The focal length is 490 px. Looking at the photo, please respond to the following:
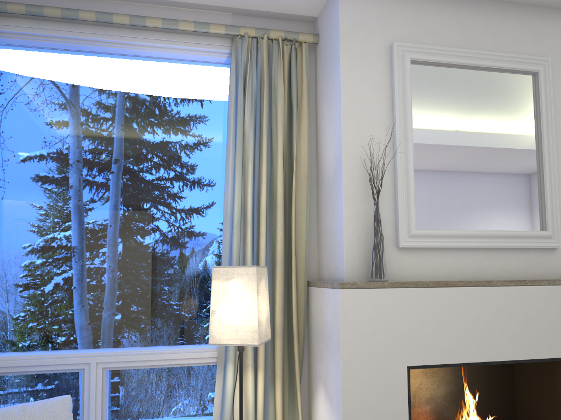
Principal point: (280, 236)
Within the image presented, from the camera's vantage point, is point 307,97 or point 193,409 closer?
point 193,409

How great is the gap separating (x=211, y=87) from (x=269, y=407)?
1631 mm

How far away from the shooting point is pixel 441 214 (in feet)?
7.26

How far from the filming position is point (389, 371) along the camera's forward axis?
2.00m

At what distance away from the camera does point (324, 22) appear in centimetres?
241

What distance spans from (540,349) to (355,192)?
1085 mm

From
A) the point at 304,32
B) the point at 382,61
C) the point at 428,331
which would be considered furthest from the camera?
the point at 304,32

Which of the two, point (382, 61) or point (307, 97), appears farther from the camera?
point (307, 97)

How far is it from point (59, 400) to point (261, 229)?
1.10 meters

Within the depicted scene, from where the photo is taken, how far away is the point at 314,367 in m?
2.32

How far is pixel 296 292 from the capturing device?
2348 millimetres

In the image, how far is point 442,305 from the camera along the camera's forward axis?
2078mm

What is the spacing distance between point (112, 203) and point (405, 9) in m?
1.67

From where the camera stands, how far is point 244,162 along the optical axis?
2.37 metres

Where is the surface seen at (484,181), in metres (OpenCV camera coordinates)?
(0.96, -0.26, 2.28)

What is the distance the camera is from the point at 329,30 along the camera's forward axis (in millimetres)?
2327

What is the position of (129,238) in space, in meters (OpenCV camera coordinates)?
(-0.74, 0.01, 2.36)

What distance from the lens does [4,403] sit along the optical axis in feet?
7.00

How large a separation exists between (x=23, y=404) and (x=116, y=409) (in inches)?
21.1

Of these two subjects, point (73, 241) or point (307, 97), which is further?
point (307, 97)

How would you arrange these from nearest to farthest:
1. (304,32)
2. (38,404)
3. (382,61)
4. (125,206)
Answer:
(38,404) → (382,61) → (125,206) → (304,32)

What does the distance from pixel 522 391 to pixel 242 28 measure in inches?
93.7

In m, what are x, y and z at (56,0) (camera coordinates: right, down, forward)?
(-1.06, -1.12, 2.30)
